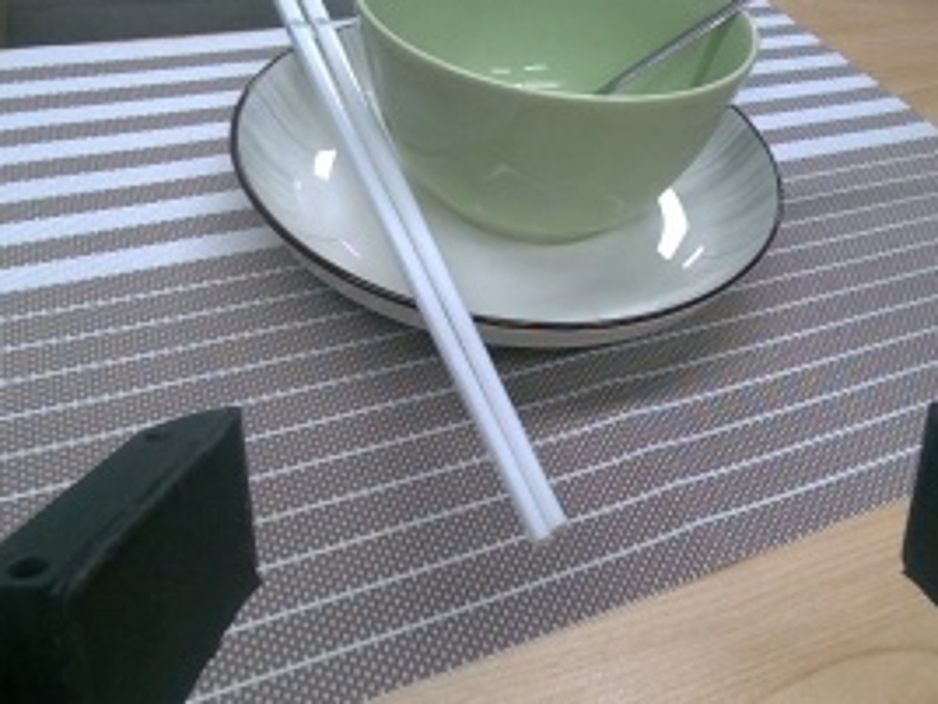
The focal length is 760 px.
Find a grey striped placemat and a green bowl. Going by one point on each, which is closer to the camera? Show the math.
Grey striped placemat: at (33, 288), depth ≈ 22.7 cm
Green bowl: at (547, 159), depth ≈ 20.6 cm
Compare the depths: 20.6 < 22.7
Answer: green bowl
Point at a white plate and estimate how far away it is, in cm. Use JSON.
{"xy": [589, 292], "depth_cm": 24.1}
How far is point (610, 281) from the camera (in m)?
0.245
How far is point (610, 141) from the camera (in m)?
0.199
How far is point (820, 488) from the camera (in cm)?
21.2
